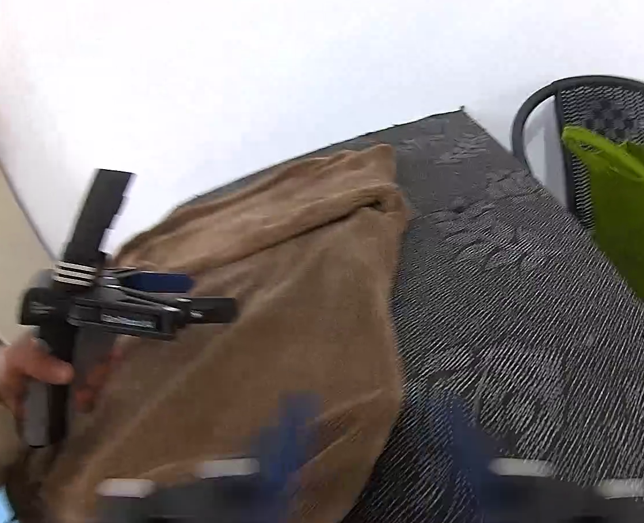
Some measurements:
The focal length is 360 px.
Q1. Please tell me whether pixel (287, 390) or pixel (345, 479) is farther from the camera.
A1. Pixel (287, 390)

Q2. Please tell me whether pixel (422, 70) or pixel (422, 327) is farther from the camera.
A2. Pixel (422, 70)

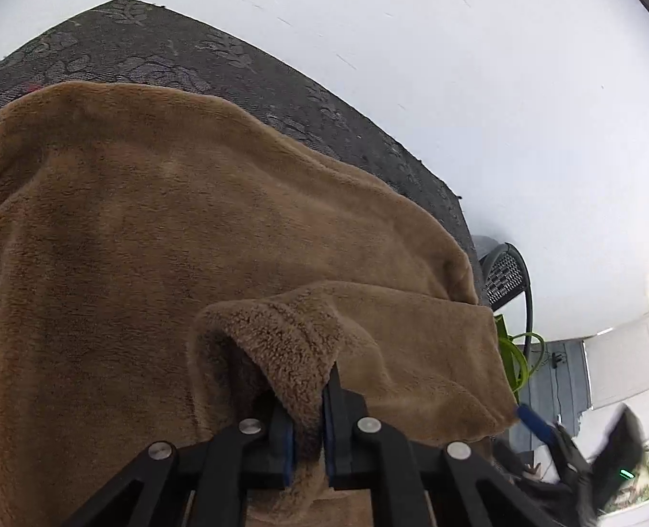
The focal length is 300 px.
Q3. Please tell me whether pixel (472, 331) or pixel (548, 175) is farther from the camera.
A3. Pixel (548, 175)

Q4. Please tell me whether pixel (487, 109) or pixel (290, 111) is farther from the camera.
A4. Pixel (487, 109)

